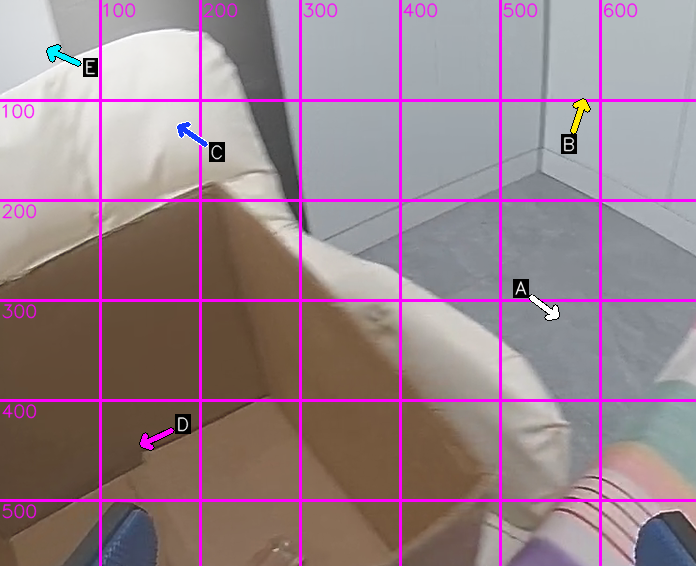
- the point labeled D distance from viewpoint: 453 millimetres
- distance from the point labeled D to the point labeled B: 1341 millimetres
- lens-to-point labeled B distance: 1361 millimetres
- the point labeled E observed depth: 793 millimetres
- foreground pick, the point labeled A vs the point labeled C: the point labeled C
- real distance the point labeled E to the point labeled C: 484 millimetres
